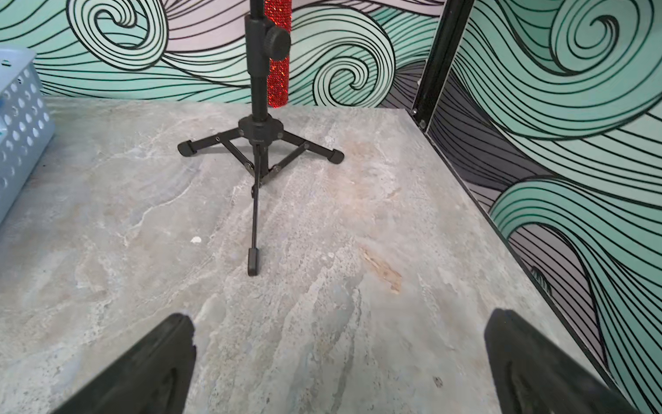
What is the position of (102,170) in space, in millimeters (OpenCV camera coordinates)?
(-258, -39, 332)

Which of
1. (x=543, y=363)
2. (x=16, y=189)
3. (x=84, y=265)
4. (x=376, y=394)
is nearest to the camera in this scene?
(x=543, y=363)

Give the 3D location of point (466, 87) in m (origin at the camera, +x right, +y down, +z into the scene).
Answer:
(0.219, -0.181, 0.472)

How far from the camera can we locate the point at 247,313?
9.66 inches

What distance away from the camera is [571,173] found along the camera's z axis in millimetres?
336

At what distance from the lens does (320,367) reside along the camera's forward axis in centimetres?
22.5

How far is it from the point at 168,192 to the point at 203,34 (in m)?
0.240

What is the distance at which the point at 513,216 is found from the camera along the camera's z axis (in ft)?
1.336

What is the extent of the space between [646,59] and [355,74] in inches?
14.18

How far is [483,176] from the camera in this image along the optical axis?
450mm

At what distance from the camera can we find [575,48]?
0.319 metres

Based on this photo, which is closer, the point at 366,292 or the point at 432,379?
the point at 432,379

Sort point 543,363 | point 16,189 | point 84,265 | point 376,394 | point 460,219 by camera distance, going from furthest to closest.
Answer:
point 460,219
point 16,189
point 84,265
point 376,394
point 543,363

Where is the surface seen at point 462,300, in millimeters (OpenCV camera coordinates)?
(128, 85, 290)

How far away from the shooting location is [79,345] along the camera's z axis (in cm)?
20.8

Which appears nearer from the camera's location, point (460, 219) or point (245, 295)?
point (245, 295)

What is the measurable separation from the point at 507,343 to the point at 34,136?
446mm

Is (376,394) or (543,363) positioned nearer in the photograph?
(543,363)

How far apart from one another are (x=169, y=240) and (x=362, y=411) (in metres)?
0.217

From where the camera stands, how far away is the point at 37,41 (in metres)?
0.389

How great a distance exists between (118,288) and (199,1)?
1.193ft

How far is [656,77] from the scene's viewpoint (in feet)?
0.857

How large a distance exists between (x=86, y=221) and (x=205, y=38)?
0.945 ft
